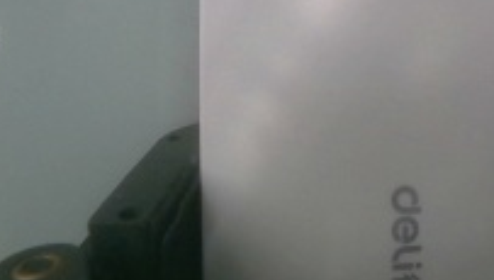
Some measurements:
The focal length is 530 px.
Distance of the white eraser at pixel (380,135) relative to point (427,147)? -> 8 mm
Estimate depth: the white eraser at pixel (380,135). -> 82 mm
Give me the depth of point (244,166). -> 84 mm
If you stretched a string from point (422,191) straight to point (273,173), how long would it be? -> 24 mm
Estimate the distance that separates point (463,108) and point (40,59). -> 83 mm
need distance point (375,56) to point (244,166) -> 27 mm
